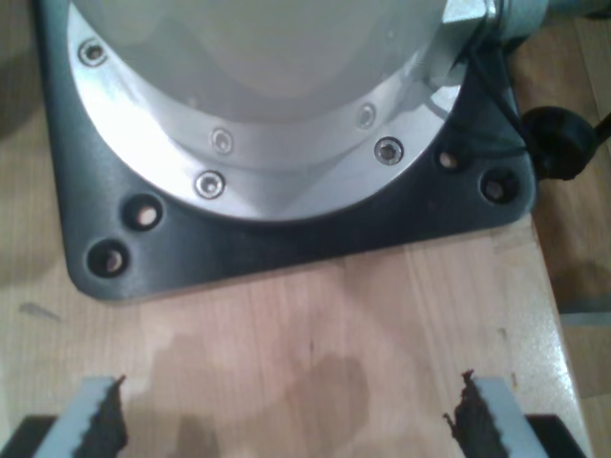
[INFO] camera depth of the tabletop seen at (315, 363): 17.9 cm
